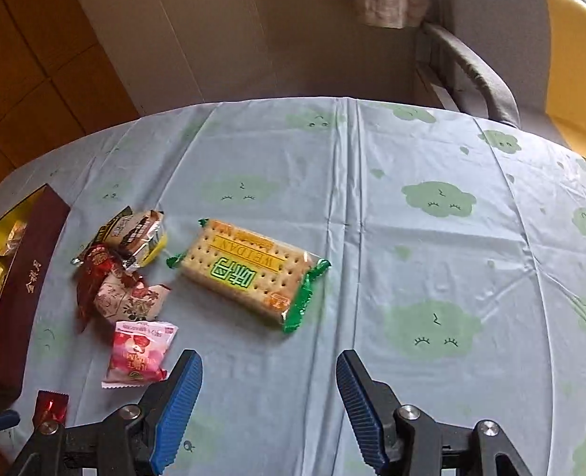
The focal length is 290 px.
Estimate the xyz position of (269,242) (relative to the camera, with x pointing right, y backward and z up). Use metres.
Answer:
(-0.016, -0.202, -0.003)

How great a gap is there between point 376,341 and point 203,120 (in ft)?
1.15

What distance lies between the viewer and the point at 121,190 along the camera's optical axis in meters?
0.30

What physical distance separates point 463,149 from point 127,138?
0.46 m

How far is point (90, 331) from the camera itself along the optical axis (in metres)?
0.19

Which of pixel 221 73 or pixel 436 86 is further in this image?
pixel 221 73

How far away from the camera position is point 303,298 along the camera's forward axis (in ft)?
0.60

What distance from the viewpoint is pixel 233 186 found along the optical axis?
26.9cm

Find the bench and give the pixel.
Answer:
[499,42]

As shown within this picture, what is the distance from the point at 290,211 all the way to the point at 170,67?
135.3 cm

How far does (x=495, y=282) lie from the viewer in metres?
0.18

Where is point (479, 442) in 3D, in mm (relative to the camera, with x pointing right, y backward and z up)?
(54, -53, -53)

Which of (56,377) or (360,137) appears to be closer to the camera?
(56,377)

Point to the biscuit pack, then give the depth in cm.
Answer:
(249, 271), 19.0 cm

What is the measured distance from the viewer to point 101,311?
178 mm

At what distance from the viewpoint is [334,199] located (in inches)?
9.57

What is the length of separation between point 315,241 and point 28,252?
0.31m

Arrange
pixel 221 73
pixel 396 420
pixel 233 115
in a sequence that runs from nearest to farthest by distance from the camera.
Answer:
pixel 396 420, pixel 233 115, pixel 221 73

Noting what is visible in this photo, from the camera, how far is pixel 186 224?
248mm
